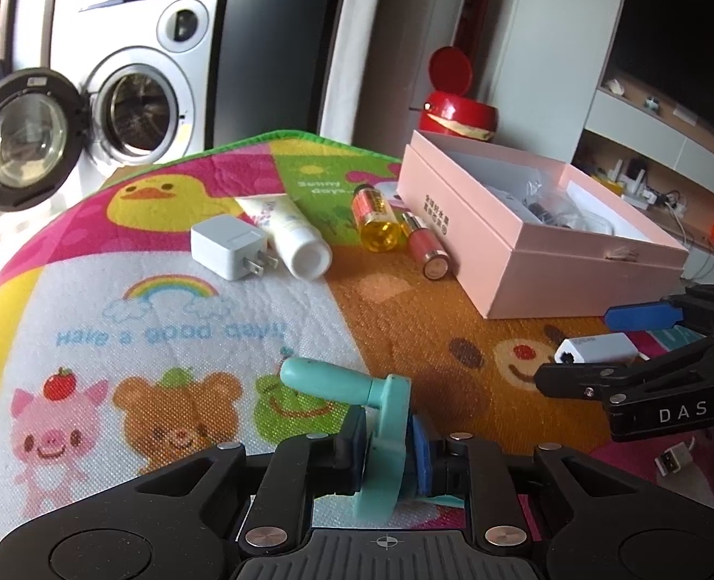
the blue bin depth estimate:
Blue bin not visible
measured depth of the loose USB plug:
6.2 inches
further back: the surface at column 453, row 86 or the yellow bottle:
The surface at column 453, row 86
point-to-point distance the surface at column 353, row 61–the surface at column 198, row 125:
20.9 inches
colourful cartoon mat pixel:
column 166, row 316
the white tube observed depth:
9.7 inches
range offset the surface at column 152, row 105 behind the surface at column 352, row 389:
41.6 inches
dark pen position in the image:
No dark pen visible
